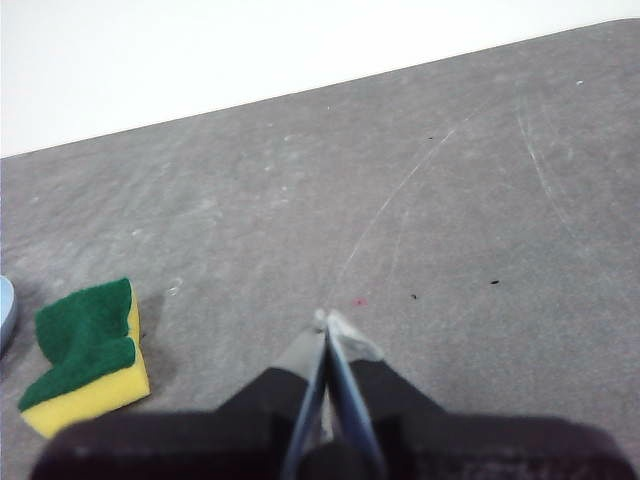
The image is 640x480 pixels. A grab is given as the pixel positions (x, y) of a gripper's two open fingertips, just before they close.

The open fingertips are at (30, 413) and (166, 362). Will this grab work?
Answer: Yes

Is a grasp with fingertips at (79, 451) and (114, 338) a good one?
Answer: No

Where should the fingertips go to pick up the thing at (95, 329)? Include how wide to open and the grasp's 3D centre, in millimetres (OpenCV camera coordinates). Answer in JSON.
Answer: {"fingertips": [[32, 374], [158, 316]], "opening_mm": 88, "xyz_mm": [-163, 75, 319]}

